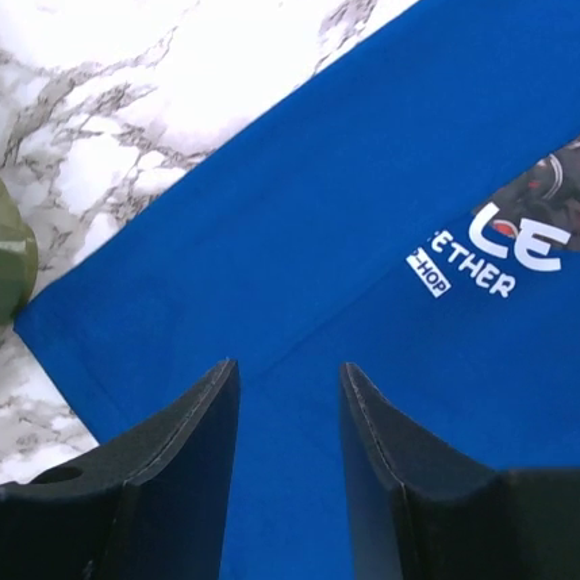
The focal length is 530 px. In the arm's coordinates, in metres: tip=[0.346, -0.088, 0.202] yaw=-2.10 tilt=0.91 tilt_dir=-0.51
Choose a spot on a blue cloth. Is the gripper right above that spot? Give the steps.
Blue cloth: pixel (268, 264)
Going straight down, the gripper lands at: (304, 349)
Offset right in the image ≈ -0.022 m
Offset up in the image ≈ 0.053 m
Image right, in the arm's axes = (cos(yaw), sin(yaw)) = (cos(-2.10), sin(-2.10)) = (-0.505, -0.863)
Image up, in the arm's axes = (-sin(yaw), cos(yaw)) = (0.863, -0.505)
Move = offset right * image right + offset up * image up = -0.022 * (-0.505, -0.863) + 0.053 * (0.863, -0.505) = (0.057, -0.008) m
Target = tip + move = (0.346, -0.088) + (0.057, -0.008) = (0.403, -0.096) m
Length of the move = sqrt(0.057^2 + (-0.008)^2) = 0.058 m
Lined up (within 0.02 m)? 0.058 >= 0.02, so no
